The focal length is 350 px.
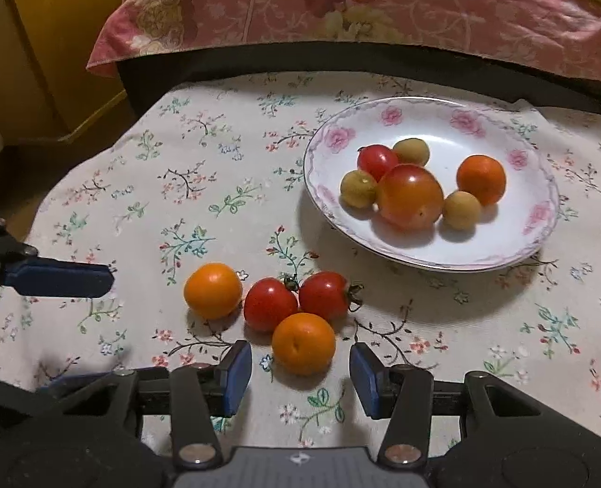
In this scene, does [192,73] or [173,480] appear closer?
[173,480]

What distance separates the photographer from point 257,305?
0.183 m

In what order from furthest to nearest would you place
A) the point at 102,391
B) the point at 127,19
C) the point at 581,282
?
the point at 127,19 → the point at 581,282 → the point at 102,391

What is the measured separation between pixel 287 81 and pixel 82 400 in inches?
15.25

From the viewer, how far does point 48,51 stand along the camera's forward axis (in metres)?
0.546

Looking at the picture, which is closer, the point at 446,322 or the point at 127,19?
the point at 446,322

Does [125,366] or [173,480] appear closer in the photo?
[173,480]

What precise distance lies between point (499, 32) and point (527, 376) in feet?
1.042

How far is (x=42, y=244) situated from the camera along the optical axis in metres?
0.256

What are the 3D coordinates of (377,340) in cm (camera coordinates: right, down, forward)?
(4.3, 5.3, 18.4)

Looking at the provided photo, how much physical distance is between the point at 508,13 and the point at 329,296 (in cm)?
33.4

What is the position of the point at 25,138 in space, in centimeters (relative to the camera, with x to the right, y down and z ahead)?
(-79.5, -32.5, 75.2)

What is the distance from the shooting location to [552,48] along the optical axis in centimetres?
24.3

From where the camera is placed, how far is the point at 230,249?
0.236 m

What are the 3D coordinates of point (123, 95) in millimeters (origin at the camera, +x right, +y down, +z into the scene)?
(-477, -413, 805)

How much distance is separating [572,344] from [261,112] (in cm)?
34.0

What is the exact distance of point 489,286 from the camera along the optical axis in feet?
0.633

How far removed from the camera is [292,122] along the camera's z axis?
12.82 inches

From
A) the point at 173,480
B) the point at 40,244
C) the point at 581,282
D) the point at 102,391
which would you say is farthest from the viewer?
the point at 40,244

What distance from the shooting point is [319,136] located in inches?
9.88

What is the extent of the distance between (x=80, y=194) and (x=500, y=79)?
1.474ft

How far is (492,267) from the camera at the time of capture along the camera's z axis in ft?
0.536

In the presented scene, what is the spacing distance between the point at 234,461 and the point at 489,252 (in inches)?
7.74
